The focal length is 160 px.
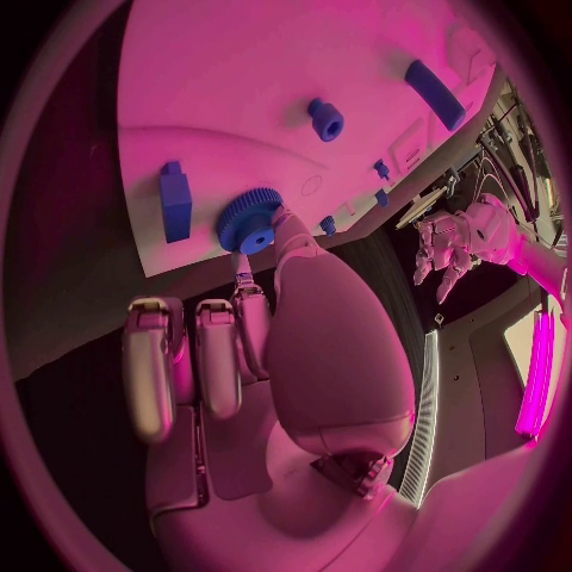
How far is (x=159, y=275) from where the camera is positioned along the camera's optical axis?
142 millimetres

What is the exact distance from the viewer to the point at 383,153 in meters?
0.14

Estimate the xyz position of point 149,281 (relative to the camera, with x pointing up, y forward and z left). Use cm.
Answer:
(0.3, 13.7, 14.1)

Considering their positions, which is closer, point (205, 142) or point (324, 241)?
point (205, 142)

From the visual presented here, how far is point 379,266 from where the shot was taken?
142.7cm

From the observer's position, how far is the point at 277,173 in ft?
0.35

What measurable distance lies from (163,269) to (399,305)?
200.7 centimetres

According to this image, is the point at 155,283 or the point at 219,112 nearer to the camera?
the point at 219,112

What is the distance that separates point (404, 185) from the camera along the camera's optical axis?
288 mm

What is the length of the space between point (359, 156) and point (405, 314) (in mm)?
2077

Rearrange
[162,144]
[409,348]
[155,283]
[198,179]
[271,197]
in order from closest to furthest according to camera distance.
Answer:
[162,144]
[198,179]
[271,197]
[155,283]
[409,348]

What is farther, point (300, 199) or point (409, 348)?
point (409, 348)

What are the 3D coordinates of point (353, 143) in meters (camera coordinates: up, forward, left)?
(0.098, 0.110, -0.062)

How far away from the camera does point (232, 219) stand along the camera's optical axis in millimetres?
108

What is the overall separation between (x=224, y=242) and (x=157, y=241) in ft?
0.17

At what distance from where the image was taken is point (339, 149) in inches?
4.36

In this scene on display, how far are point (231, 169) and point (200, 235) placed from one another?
2.20 inches

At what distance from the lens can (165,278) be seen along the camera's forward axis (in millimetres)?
153

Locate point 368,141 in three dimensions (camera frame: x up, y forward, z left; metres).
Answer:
(0.107, 0.113, -0.081)

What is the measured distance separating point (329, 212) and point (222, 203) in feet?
0.53

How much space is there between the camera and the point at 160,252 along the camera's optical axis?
0.11 metres

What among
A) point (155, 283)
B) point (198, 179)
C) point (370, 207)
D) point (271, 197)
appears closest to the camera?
point (198, 179)
